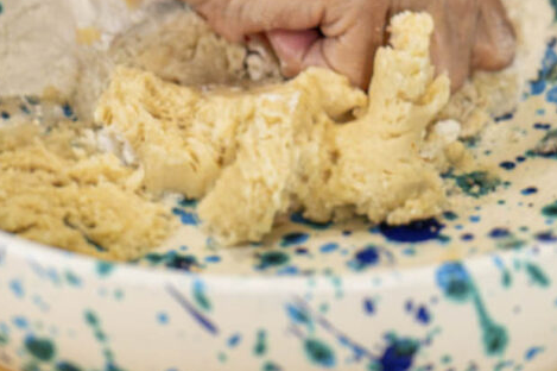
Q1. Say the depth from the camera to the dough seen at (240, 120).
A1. 68.1 centimeters

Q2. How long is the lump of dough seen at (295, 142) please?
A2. 12.6 centimeters

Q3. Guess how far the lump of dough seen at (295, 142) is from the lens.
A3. 66.9 centimeters

